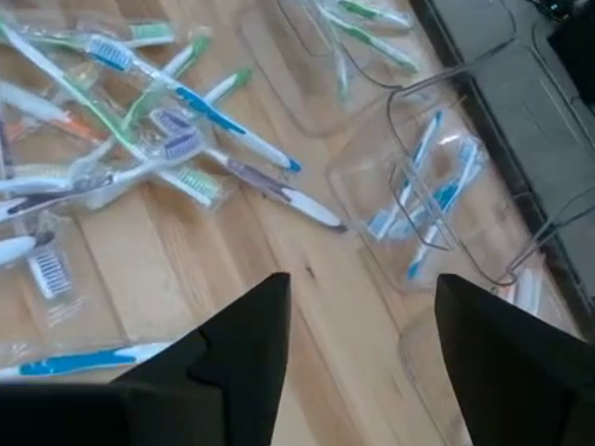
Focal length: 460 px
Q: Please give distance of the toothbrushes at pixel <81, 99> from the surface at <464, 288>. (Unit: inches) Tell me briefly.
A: Looks like 12.3 inches.
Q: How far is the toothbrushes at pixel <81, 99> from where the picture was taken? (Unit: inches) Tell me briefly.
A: Close to 12.8 inches.
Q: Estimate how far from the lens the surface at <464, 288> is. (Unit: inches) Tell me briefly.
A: Roughly 3.7 inches.
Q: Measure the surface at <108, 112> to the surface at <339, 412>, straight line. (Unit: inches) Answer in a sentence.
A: That's roughly 11.1 inches.
